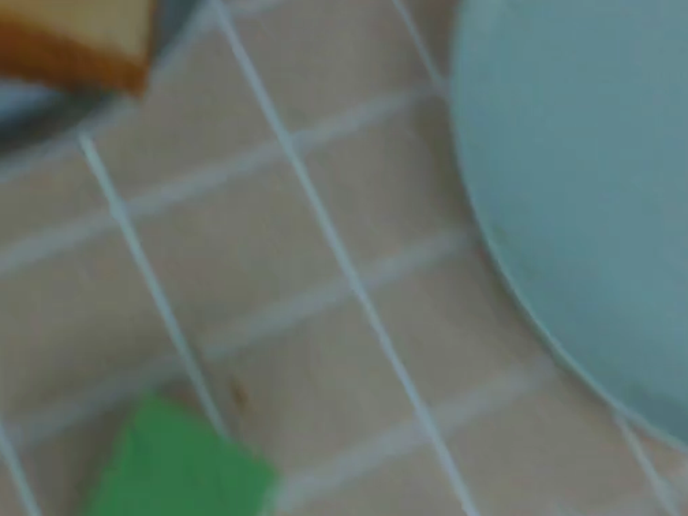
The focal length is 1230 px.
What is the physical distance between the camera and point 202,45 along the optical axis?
35.0 cm

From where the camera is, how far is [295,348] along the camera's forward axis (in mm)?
320

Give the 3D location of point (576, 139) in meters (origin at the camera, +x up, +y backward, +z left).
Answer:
(0.033, -0.363, -0.066)

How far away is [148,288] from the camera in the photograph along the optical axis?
31.8 centimetres

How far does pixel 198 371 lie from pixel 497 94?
122 millimetres

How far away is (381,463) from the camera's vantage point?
314 mm

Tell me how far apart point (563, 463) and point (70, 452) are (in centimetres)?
12.7

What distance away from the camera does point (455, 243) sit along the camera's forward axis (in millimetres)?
339

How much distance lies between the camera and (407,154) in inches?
13.67

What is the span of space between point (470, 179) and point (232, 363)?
0.083 metres

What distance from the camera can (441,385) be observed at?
0.324 m

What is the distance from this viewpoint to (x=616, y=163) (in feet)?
1.189

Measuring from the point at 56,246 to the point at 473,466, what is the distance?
0.400ft

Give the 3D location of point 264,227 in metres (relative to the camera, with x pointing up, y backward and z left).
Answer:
(0.008, -0.332, 0.021)

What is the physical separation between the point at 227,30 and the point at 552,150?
0.098 m

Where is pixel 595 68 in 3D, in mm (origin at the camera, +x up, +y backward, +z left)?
(55, -373, -73)

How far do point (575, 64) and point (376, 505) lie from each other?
0.481 ft

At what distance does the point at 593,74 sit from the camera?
0.372 metres
